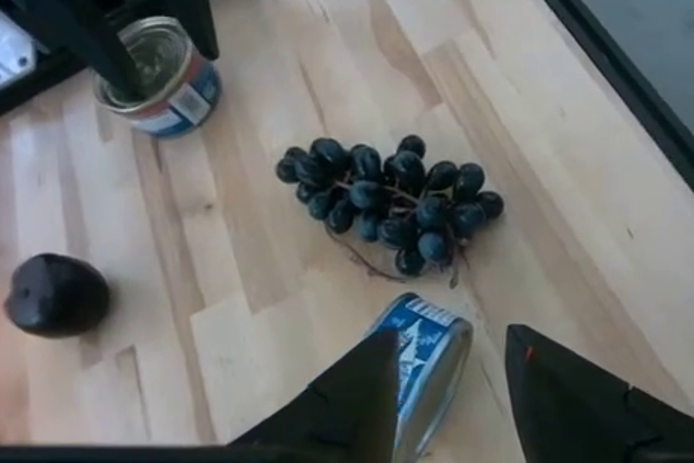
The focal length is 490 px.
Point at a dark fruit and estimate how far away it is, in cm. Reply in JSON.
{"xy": [59, 298], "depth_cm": 31.3}
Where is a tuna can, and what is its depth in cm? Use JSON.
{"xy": [431, 329], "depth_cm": 21.4}
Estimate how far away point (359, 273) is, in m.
0.313
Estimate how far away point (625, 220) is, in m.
0.283
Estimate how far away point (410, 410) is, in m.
0.199
